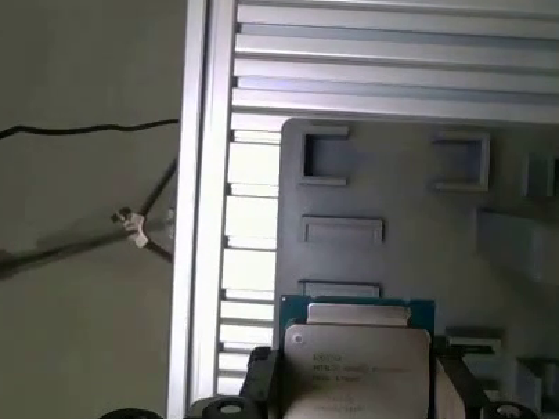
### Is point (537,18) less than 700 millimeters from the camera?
yes

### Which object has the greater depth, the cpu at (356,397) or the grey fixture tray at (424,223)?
The grey fixture tray lies farther out.

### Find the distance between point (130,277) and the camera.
The camera is 125.8 centimeters from point (130,277).

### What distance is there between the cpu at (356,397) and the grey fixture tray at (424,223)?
~25.2 centimeters

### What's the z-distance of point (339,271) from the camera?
Looks like 39.7 centimeters.

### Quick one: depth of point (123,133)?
I'd say 124.8 centimeters.

